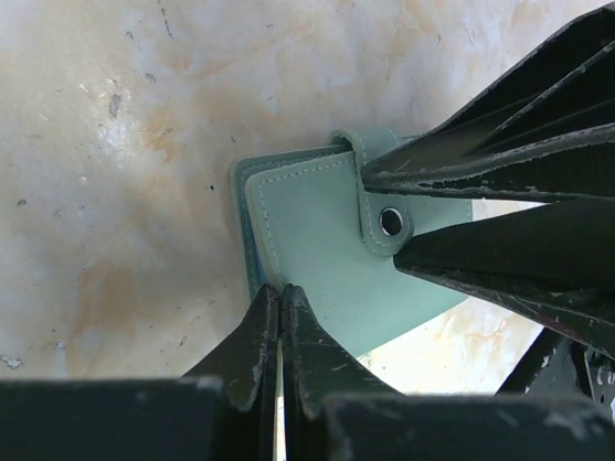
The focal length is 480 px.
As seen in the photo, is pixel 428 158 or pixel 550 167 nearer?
pixel 550 167

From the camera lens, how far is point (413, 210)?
0.173 metres

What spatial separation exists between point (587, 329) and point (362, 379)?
7.8 centimetres

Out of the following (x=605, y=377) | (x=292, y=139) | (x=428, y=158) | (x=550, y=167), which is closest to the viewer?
(x=550, y=167)

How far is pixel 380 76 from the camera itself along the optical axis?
0.187 m

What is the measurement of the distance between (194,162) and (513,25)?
18.8 cm

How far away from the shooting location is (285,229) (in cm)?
14.6

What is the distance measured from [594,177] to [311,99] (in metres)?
0.094

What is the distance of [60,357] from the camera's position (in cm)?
12.2

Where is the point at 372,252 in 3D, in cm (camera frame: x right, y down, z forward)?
(2.2, 0.7, 16.6)

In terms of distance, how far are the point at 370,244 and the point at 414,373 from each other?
8.8cm

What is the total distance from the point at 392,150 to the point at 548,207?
0.052m

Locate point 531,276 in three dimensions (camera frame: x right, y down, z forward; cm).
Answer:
(6.3, 1.3, 13.7)

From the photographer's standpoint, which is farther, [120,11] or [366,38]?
[366,38]

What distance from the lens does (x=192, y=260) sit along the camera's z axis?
0.144m

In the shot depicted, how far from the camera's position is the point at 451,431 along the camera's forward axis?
0.032m

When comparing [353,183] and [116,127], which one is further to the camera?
[353,183]

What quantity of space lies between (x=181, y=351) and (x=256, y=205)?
0.166 feet

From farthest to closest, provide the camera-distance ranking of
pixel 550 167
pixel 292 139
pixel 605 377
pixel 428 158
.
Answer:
pixel 605 377, pixel 292 139, pixel 428 158, pixel 550 167

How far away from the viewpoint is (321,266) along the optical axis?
15.4 cm

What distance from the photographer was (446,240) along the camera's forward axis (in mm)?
162

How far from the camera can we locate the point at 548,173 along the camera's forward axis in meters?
0.109

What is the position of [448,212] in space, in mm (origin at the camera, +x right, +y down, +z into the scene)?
(54, -7, 185)
